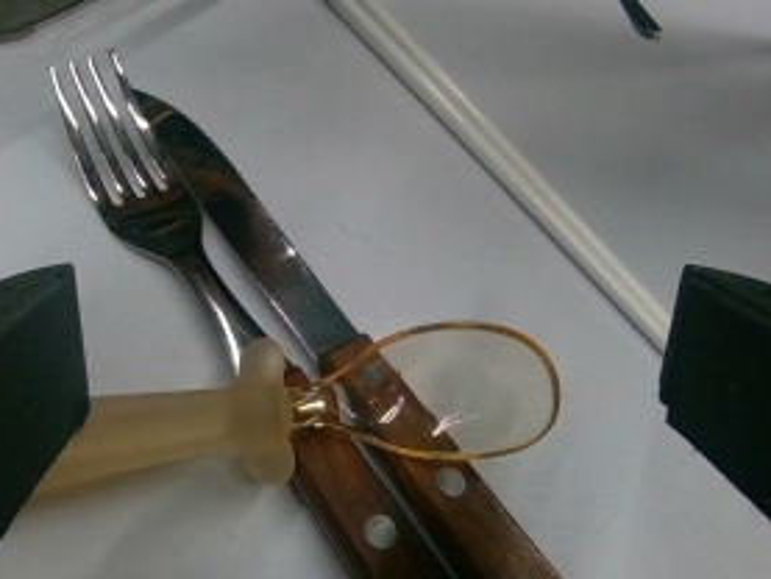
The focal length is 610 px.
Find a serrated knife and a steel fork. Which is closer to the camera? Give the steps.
Serrated knife: pixel (482, 544), depth ≈ 10.9 cm
Steel fork: pixel (143, 199), depth ≈ 16.0 cm
Compare the depths: 10.9 < 16.0
Closer: serrated knife
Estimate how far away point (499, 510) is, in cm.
11.4
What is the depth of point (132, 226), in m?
0.153
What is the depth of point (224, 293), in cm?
14.2
